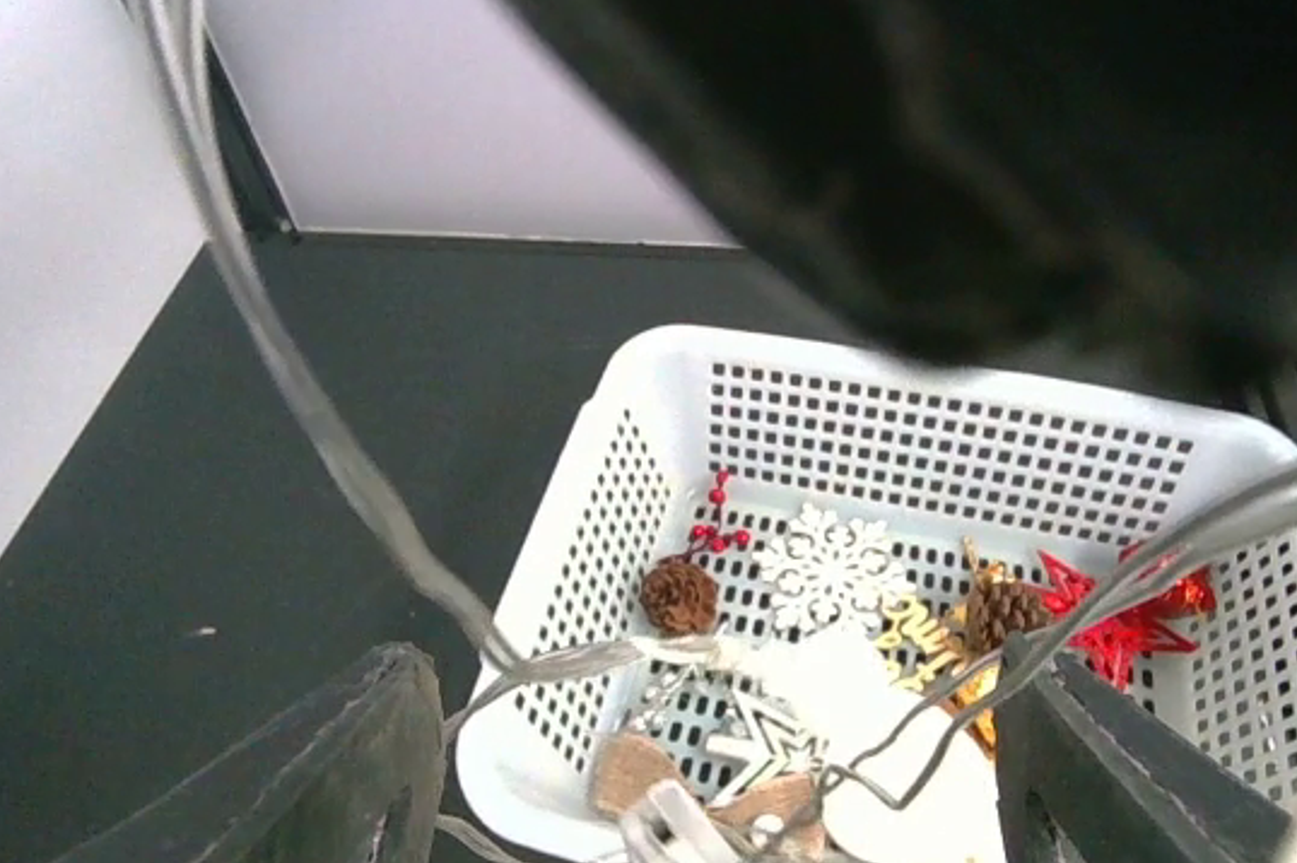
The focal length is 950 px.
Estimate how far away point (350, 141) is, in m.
0.73
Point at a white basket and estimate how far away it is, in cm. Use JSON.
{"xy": [1028, 464], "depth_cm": 50.1}
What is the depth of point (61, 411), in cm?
58.5
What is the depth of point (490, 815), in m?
0.35
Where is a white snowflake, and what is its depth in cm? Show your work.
Location: (835, 572)
Edge pixels: (763, 568), (902, 568)
Apparent size = 902 - 763 = 139 px
Actual size ~ 7.6 cm
Depth = focal length * actual size / apparent size = 950 * 7.6 / 139 = 51.9 cm
